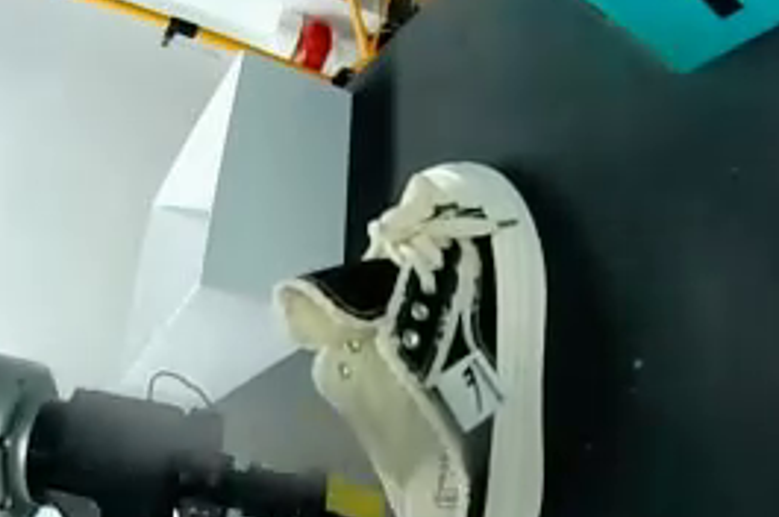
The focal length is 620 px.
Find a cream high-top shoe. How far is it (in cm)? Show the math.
Position in the image: (451, 362)
Edges: (347, 425), (544, 326)
Span in pixels = sqrt((544 - 347)^2 + (425 - 326)^2) = 220 px
Physical span ≈ 12.6 cm
Distance from the camera = focal length * physical span / span in pixels = 620 * 12.6 / 220 = 35.5 cm
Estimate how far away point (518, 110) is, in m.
0.429
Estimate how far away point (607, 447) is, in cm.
30.4
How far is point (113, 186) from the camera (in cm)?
181.5
